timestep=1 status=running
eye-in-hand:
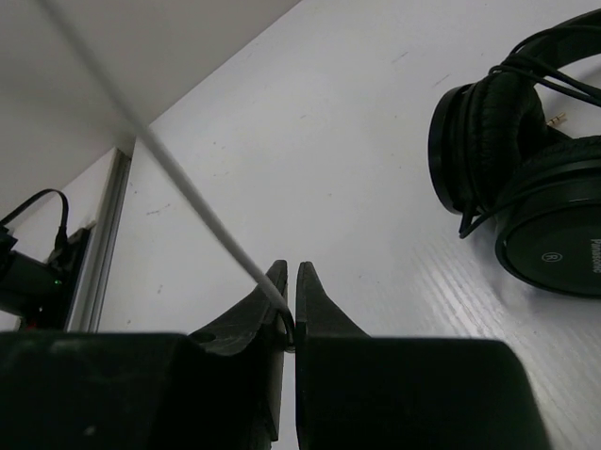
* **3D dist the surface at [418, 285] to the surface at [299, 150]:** 180 mm
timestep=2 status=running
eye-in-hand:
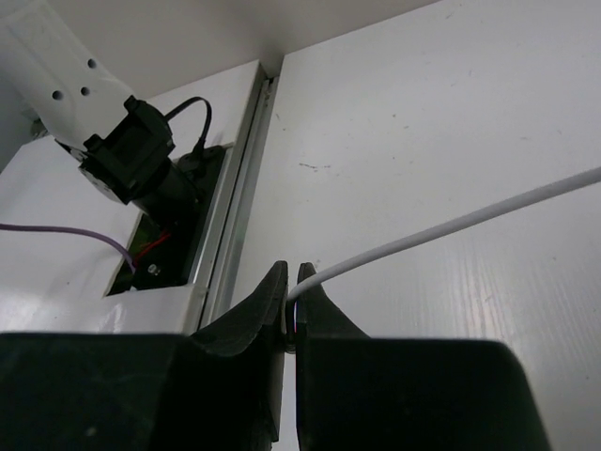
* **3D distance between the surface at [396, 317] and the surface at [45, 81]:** 305 mm
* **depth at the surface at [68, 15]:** 558 mm
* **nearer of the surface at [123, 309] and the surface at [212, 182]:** the surface at [123, 309]
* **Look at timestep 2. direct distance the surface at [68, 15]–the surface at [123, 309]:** 479 mm
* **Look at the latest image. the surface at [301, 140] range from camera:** 437 mm
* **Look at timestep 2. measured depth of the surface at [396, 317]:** 272 mm
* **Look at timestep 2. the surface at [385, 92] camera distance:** 428 mm
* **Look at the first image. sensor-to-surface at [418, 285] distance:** 198 mm
